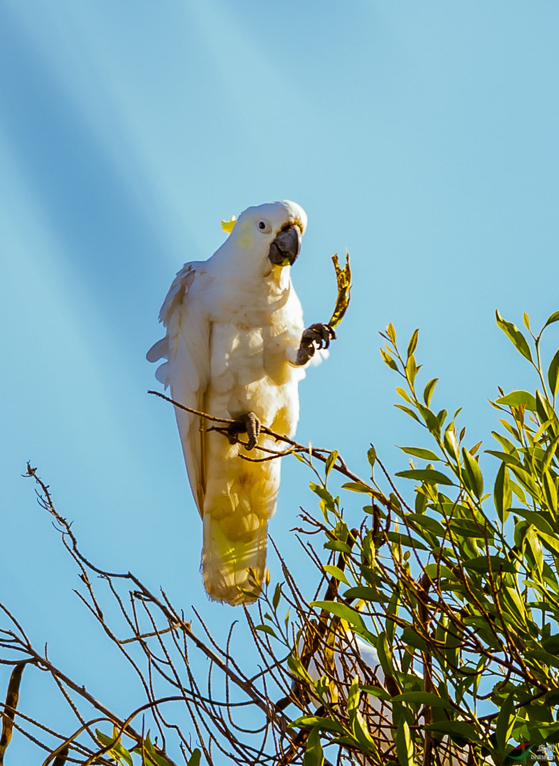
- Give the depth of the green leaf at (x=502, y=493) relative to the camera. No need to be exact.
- 4 feet.
